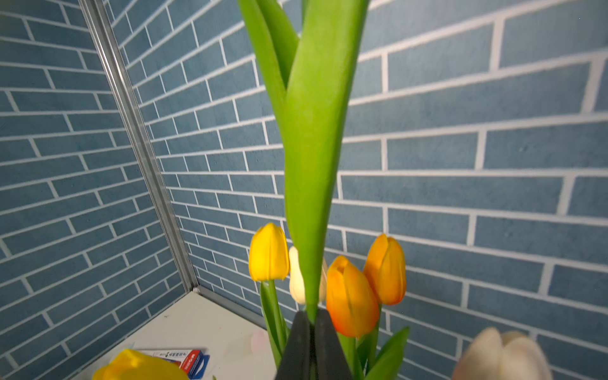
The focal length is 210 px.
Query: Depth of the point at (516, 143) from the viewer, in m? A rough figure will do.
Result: 0.19 m
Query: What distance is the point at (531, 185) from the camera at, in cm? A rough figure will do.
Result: 20 cm
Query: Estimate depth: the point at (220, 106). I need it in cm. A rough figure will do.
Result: 39 cm
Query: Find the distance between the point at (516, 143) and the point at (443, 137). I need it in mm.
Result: 57 mm
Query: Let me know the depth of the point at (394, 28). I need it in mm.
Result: 215 mm
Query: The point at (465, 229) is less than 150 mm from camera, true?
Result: no
